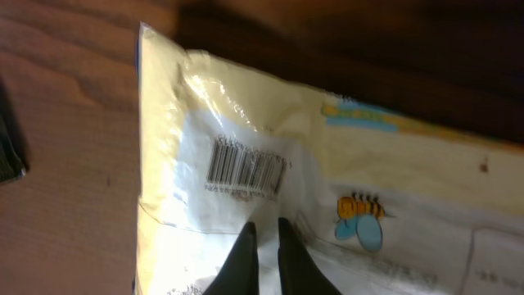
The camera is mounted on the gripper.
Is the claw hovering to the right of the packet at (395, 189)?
No
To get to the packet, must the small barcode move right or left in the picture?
Right
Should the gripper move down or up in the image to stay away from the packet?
Down
